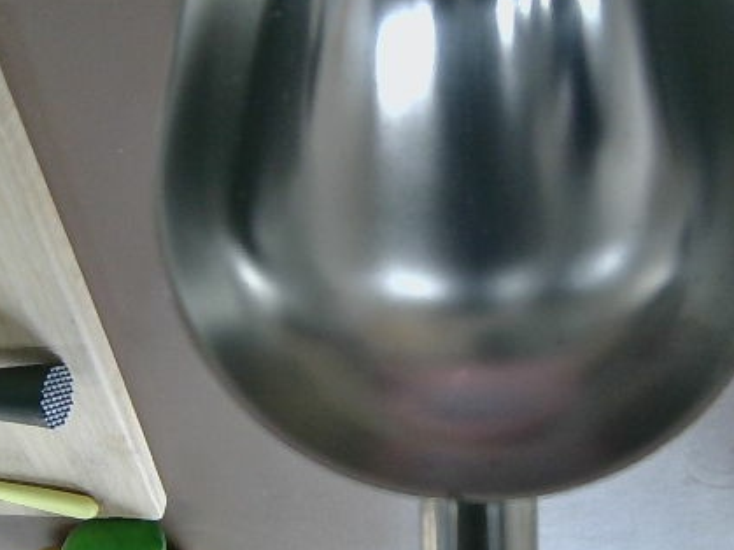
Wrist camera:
- Looking at this photo, is point 102,72 or point 319,107 farther from where the picture was taken? Reply in plain English.
- Point 102,72.
- Looking at this photo, is point 49,479 or point 656,123 farther from where the picture was taken? Reply in plain English.
- Point 49,479.
- Looking at this photo, is point 349,232 or point 733,204 farther from where the picture was taken? Reply in plain English.
- Point 733,204.
